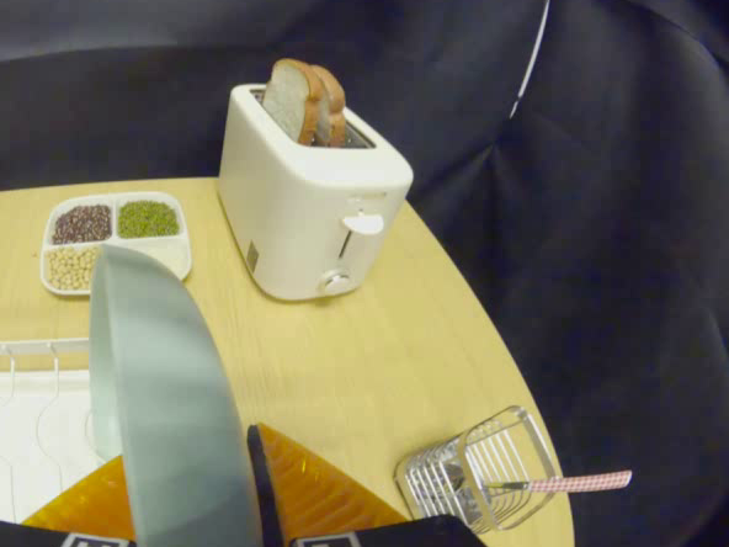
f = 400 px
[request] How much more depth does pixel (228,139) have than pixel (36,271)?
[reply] 10.9cm.
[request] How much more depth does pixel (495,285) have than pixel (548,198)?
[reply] 15.7cm.
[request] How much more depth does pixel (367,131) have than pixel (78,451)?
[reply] 17.2cm.
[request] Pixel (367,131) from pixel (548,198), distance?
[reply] 54.7cm.
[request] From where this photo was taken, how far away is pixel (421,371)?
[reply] 40.9cm.
